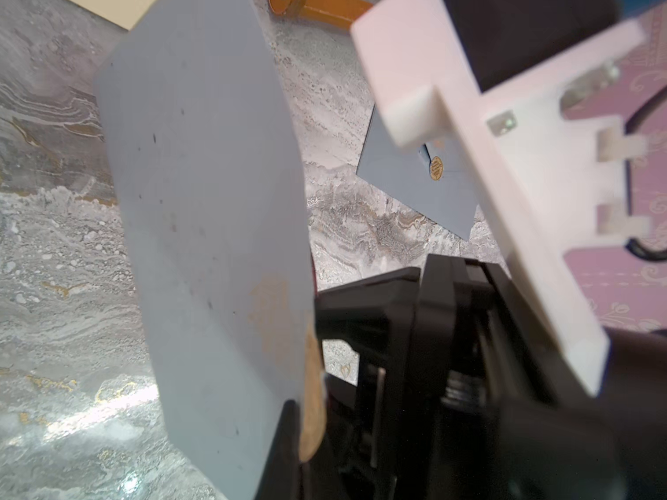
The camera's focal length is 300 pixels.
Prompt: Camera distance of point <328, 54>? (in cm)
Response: 24.9cm

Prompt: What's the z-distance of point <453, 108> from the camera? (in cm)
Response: 7.5cm

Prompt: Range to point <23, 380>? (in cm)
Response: 14.6cm

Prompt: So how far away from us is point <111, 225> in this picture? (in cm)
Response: 16.4cm

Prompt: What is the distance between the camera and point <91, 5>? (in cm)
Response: 14.4cm

